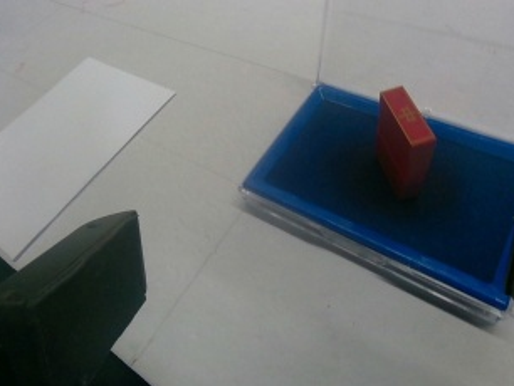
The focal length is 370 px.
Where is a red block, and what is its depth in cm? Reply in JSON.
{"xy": [405, 136], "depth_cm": 14.6}
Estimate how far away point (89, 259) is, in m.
0.069
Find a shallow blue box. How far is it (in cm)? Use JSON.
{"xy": [432, 239], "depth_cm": 16.4}
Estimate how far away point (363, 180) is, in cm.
18.5
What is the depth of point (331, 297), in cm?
17.3
